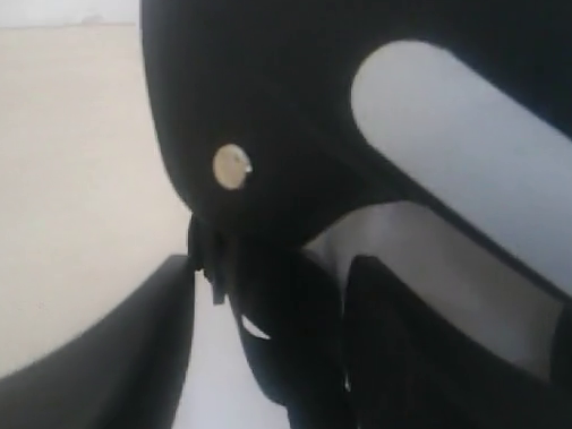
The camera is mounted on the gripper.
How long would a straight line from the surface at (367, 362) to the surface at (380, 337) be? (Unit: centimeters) It comes to 1.1 centimeters.
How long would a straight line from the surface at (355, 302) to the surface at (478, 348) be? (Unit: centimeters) It comes to 3.2 centimeters.
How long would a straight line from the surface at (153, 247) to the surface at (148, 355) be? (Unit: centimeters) It comes to 36.3 centimeters.
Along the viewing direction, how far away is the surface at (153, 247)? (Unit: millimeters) I'd estimate 431 millimeters.
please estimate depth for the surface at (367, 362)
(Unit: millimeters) 105 millimeters or so.
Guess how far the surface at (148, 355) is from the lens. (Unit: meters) That's 0.078 meters.
